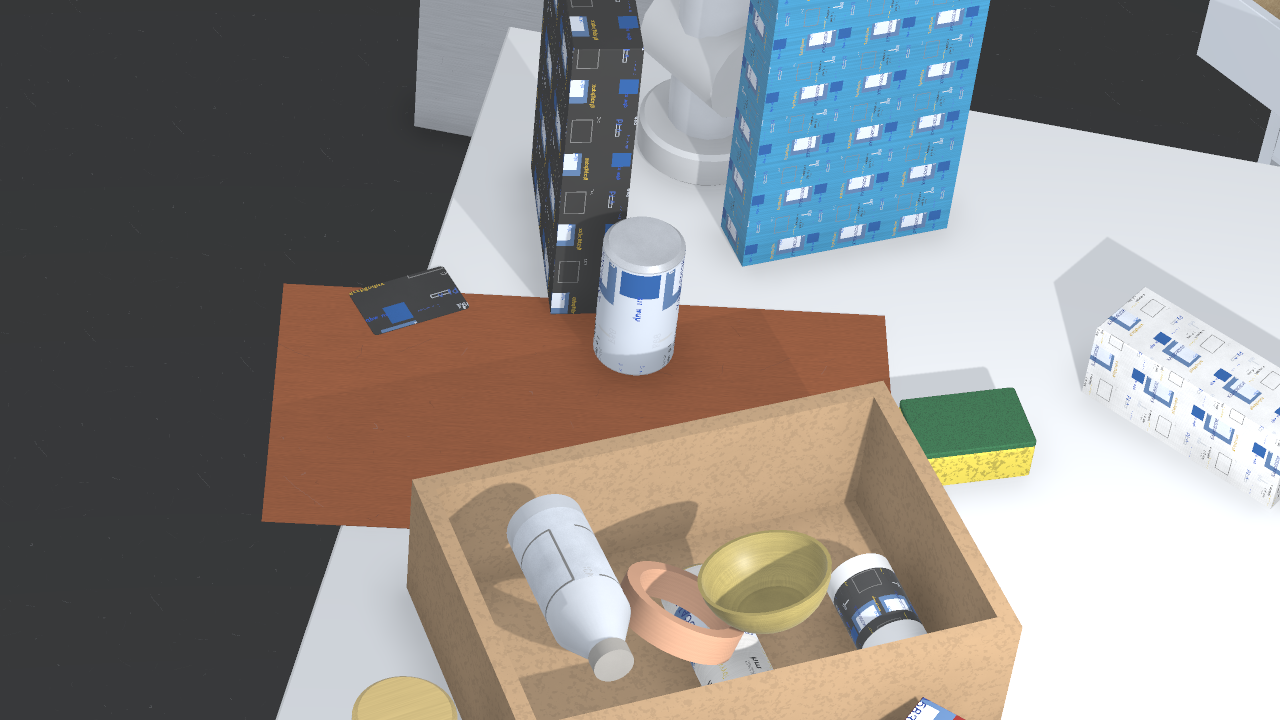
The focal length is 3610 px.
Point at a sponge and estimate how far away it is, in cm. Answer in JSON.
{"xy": [972, 434], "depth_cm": 285.4}
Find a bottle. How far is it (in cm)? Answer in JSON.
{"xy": [573, 582], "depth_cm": 257.4}
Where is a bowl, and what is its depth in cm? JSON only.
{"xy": [766, 580], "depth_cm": 265.9}
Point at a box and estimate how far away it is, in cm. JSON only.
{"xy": [583, 139], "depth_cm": 283.6}
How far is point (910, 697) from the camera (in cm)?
262.0
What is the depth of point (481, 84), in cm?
434.7
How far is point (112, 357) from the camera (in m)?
4.098
